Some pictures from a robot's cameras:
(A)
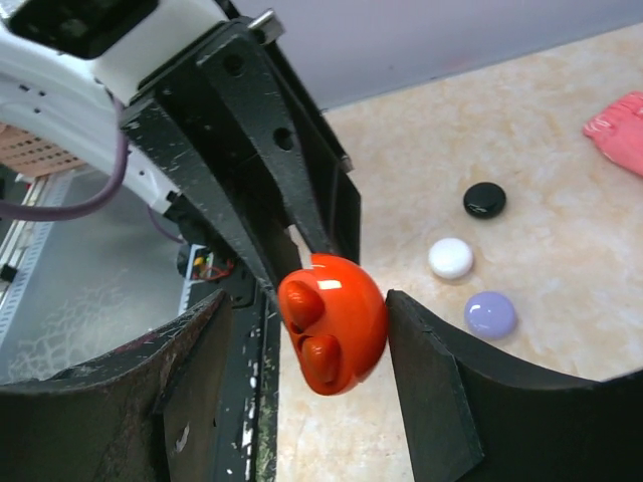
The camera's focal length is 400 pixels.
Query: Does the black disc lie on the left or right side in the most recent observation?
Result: right
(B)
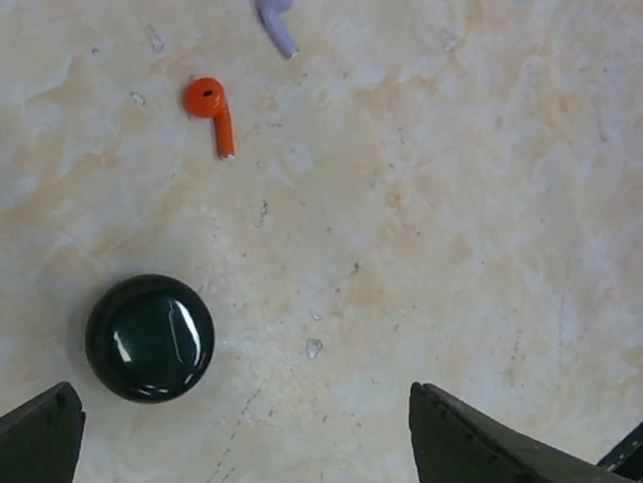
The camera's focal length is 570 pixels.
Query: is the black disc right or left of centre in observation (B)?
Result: left
